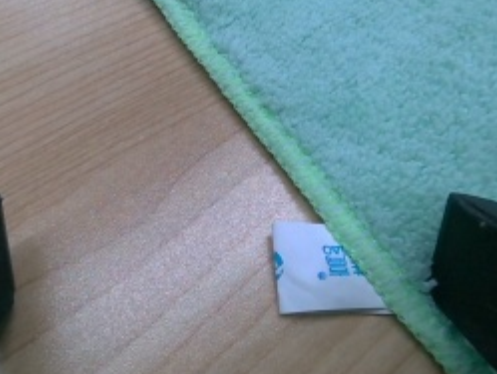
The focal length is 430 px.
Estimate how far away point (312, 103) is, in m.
0.105
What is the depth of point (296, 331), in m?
0.094
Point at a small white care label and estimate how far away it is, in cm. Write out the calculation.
Location: (322, 281)
Endpoints: (332, 236), (332, 310)
Size in pixels = 310 - 236 = 74 px
Actual size: about 1.7 cm
Distance = focal length * actual size / size in pixels = 430 * 1.7 / 74 = 9.9 cm
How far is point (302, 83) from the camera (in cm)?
10.7
